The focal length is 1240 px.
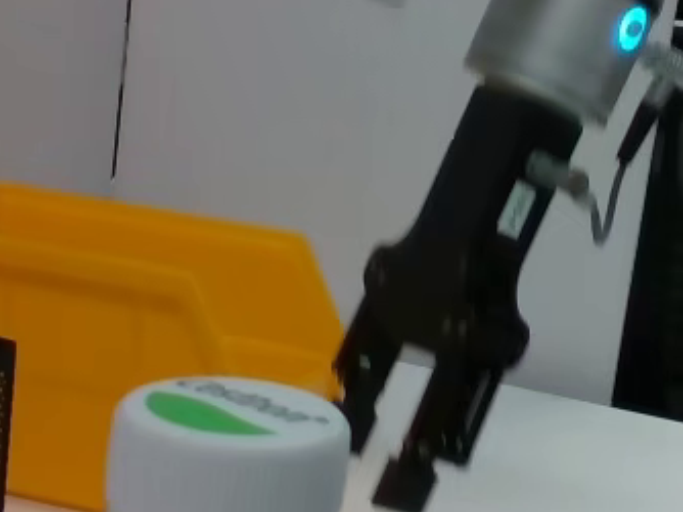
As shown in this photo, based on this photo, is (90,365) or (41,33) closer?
(90,365)

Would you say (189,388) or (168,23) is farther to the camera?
(168,23)

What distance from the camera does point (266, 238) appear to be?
2.133 feet

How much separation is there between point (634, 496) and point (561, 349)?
231 mm

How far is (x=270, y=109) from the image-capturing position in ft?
3.028

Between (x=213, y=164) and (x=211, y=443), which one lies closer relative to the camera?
(x=211, y=443)

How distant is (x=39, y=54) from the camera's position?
2.725ft

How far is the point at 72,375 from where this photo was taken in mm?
554

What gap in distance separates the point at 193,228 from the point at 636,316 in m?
1.331

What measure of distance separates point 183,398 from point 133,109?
2.621 ft

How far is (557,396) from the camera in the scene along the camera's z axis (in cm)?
84.1

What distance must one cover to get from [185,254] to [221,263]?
21 millimetres

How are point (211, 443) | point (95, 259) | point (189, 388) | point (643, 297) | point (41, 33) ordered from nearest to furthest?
point (211, 443)
point (189, 388)
point (95, 259)
point (41, 33)
point (643, 297)

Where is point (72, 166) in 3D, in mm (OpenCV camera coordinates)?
(-189, -63, 901)

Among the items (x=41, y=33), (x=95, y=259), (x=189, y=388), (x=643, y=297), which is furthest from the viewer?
(x=643, y=297)

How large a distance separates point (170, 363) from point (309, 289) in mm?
127

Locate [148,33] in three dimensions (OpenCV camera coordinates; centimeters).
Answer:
(-14.3, -16.5, 94.0)

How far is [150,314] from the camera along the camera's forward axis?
53.4 centimetres

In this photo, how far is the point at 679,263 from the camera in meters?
1.854

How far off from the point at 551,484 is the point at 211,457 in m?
0.537

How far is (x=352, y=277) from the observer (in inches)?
36.43

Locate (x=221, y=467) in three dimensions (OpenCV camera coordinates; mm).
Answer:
(-15, 27, 159)

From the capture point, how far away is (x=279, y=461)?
0.161 m
